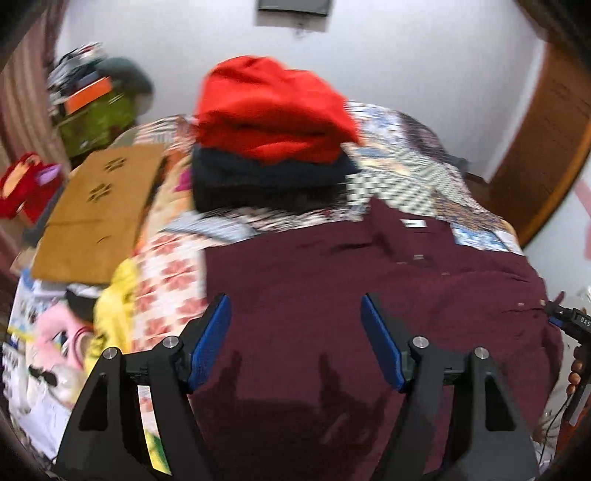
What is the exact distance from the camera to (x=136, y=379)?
6.0 cm

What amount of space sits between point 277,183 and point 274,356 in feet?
0.720

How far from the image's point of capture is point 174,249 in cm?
25.3

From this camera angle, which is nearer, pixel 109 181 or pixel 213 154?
pixel 213 154

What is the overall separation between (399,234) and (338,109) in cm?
18.7

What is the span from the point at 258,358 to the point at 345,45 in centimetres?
149.8

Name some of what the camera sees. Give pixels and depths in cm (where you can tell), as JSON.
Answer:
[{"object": "flattened cardboard box", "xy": [96, 211]}, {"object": "large maroon shirt", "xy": [314, 278], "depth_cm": 24.8}, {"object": "red garment", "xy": [273, 111], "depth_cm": 21.7}]

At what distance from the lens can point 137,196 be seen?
1.481 ft

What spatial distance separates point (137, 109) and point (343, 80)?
1405 millimetres

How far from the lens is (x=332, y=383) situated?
0.546ft

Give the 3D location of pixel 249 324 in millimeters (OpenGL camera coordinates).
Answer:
(-44, -82, -203)

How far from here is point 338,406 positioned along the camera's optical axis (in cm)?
15.0

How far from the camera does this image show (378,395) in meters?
0.158

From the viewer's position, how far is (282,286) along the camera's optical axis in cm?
23.6

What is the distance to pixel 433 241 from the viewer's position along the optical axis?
12.81 inches

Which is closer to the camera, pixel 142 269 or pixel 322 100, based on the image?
pixel 142 269

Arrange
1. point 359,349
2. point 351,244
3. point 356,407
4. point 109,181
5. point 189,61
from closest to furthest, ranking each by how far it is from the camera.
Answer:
1. point 356,407
2. point 359,349
3. point 351,244
4. point 109,181
5. point 189,61

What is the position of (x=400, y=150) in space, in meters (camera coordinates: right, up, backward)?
(0.308, 0.260, -0.586)
